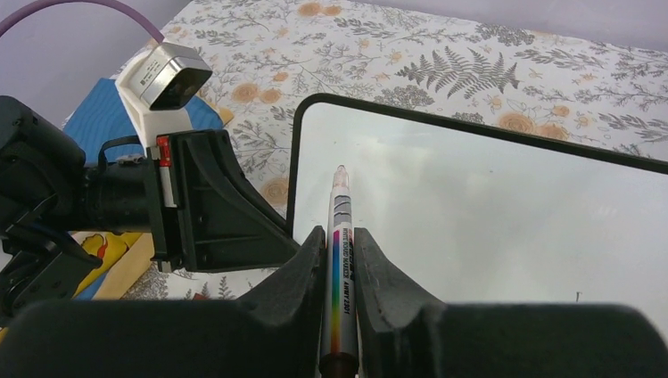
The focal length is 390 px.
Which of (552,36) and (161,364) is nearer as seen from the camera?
(161,364)

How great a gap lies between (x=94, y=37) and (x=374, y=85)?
1.524 ft

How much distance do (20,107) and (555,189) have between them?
324mm

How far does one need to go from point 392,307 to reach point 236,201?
210 millimetres

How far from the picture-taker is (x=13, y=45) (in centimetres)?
53.5

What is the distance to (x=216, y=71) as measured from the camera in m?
0.587

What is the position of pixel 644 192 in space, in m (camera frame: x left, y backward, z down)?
(-0.162, -0.195, 0.002)

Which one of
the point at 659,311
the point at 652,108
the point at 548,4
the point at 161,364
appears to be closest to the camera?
the point at 161,364

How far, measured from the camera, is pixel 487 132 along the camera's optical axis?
0.213m

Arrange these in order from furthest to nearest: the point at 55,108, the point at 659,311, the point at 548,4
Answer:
the point at 55,108
the point at 548,4
the point at 659,311

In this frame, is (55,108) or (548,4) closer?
(548,4)

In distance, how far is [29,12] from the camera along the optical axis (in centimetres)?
34.4

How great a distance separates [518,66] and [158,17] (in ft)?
2.064

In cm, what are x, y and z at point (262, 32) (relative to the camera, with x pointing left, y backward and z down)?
(11.5, -62.3, -25.2)

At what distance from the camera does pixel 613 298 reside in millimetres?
217

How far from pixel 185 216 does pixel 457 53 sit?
43.0 centimetres

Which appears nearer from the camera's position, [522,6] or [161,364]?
[161,364]

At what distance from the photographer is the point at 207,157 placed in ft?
0.882

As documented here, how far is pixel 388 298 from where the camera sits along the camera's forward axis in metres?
0.081

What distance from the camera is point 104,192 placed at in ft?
0.907

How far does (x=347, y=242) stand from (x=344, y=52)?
0.483 m

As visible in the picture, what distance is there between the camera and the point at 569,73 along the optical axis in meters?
0.476

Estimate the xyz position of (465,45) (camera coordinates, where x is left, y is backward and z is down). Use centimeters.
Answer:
(-18.5, -53.3, -20.2)
